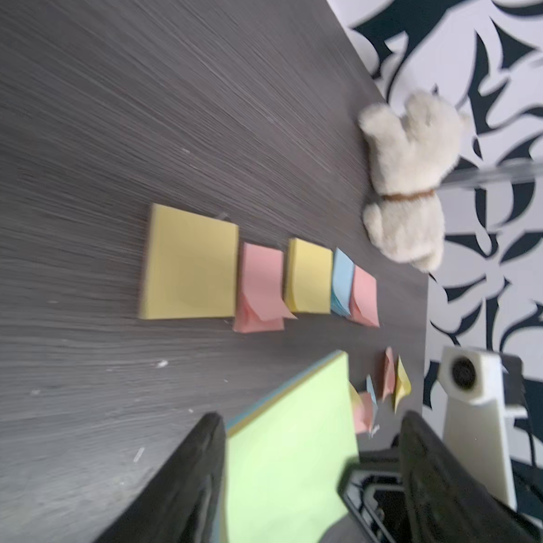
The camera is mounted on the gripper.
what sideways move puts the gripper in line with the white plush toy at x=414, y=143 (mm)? Maybe 156 millimetres right.
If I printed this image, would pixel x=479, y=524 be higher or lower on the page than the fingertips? In the image, pixel x=479, y=524 appears lower than the fingertips.
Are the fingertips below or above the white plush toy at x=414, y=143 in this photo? In the photo, the fingertips are below the white plush toy at x=414, y=143.
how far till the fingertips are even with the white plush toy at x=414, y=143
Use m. Still 0.40 metres.
